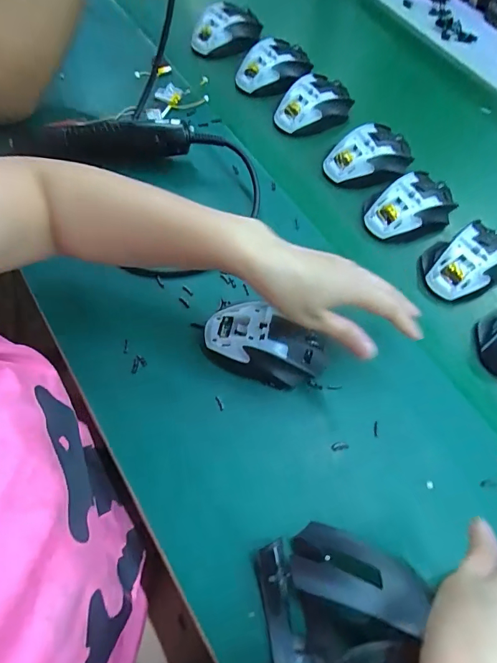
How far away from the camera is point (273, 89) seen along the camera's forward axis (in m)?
0.576

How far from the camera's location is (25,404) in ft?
0.764

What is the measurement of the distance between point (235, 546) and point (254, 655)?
0.231 ft

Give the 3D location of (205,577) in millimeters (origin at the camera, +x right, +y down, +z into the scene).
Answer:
(-34, 193, 315)

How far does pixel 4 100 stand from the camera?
55.7 cm

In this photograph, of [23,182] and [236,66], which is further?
[236,66]

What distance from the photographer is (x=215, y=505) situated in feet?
1.122

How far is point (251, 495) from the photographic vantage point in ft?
1.131

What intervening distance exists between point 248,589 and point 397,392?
0.696 ft

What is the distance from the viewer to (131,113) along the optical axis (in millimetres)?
509

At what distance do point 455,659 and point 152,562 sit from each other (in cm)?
30.1

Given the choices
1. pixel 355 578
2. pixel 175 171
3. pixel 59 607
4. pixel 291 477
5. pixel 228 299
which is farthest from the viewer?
pixel 175 171

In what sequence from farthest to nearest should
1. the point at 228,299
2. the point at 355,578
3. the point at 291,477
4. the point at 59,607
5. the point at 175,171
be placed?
1. the point at 175,171
2. the point at 228,299
3. the point at 291,477
4. the point at 355,578
5. the point at 59,607

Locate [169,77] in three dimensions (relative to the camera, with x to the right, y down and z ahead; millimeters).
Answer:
(-109, -351, 555)

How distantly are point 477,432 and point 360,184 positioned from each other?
31.3cm

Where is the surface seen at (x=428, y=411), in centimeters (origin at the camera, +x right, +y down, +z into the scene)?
(16.9, 7.5, 37.6)

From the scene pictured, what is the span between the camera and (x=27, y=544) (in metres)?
0.198

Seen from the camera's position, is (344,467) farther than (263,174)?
No

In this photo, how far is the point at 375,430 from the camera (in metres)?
0.365

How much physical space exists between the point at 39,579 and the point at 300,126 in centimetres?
54.5

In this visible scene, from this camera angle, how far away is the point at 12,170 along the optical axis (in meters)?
0.293

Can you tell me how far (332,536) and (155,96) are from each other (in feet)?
1.801

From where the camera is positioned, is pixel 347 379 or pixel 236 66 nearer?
pixel 347 379
